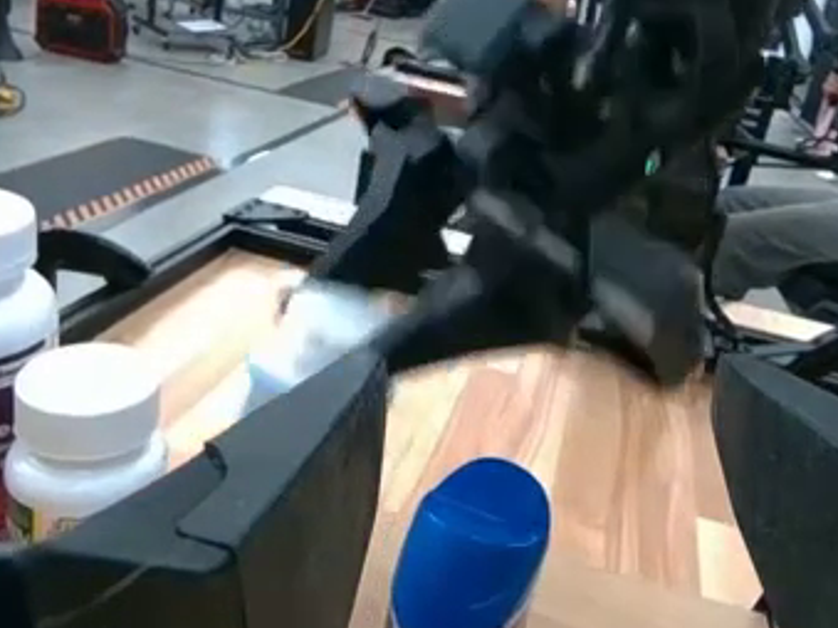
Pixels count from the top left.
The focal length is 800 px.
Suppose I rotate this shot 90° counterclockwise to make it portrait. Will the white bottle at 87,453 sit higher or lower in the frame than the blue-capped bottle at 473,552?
Lower
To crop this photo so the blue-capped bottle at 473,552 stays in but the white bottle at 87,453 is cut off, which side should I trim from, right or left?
Left
